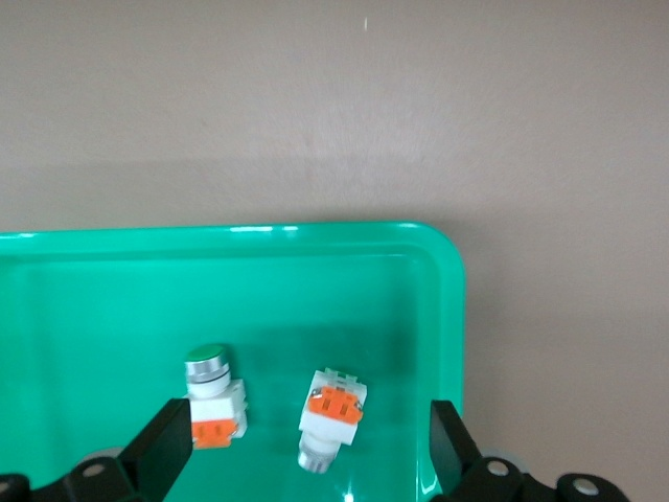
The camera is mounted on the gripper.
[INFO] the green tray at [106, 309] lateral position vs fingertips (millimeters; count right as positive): -153
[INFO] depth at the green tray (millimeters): 283
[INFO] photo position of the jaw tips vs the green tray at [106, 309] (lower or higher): lower
